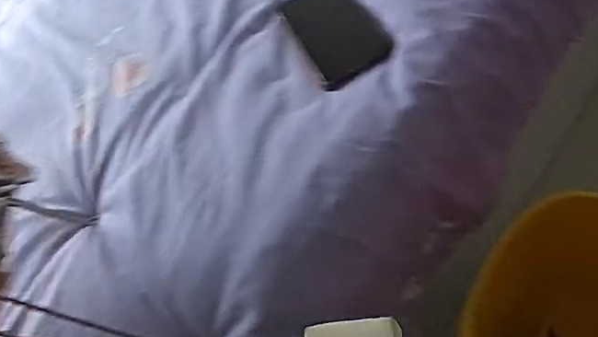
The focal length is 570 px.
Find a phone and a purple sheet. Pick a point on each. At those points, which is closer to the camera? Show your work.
Phone: pixel (337, 32), depth: about 52.6 cm
Purple sheet: pixel (224, 203), depth: about 47.6 cm
Depths: 47.6 < 52.6
Answer: purple sheet
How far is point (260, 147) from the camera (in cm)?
48.8
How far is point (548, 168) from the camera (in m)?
0.924
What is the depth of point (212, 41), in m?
0.595
